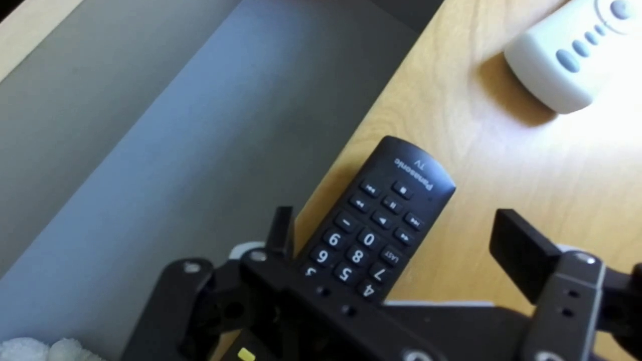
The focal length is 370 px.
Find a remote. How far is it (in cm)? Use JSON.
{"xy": [359, 248], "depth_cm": 18.5}
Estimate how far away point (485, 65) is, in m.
0.246
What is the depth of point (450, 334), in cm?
8.6
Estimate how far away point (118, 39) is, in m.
0.318
